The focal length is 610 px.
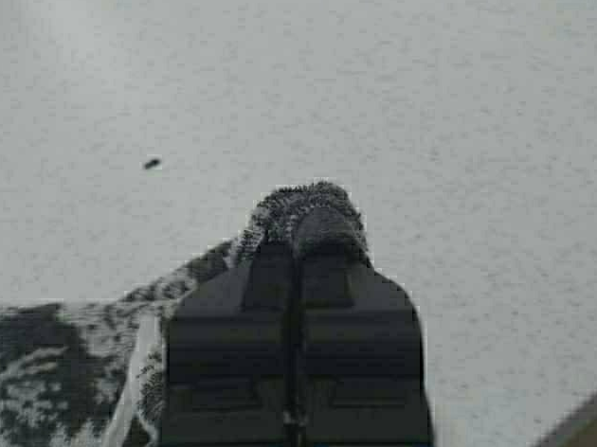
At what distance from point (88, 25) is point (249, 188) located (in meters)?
0.254

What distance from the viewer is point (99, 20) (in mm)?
461

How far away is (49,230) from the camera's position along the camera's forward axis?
32.0cm

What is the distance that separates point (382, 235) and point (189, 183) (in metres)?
0.110

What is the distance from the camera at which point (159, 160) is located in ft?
1.080

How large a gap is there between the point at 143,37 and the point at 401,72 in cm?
20.1

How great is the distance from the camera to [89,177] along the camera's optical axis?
1.111 feet

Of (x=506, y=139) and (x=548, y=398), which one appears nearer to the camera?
(x=548, y=398)

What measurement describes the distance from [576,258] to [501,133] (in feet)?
0.242

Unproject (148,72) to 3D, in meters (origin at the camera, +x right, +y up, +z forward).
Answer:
(-0.097, 0.098, 0.391)

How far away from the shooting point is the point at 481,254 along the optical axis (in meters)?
0.232

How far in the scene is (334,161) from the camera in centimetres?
28.8

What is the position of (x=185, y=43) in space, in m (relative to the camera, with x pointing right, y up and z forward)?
(-0.075, 0.120, 0.400)

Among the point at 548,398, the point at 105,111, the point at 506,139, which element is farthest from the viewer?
the point at 105,111

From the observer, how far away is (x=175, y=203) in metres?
0.304

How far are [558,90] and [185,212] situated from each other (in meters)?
0.186

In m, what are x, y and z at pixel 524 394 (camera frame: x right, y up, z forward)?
(0.073, -0.056, 0.195)

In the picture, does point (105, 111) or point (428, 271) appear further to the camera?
point (105, 111)

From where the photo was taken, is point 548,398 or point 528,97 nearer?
point 548,398

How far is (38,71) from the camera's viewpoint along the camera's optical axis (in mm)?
437

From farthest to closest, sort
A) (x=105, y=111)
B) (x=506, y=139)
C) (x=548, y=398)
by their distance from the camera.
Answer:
1. (x=105, y=111)
2. (x=506, y=139)
3. (x=548, y=398)

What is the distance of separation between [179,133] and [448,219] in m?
0.166

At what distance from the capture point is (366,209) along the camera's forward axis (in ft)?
0.866
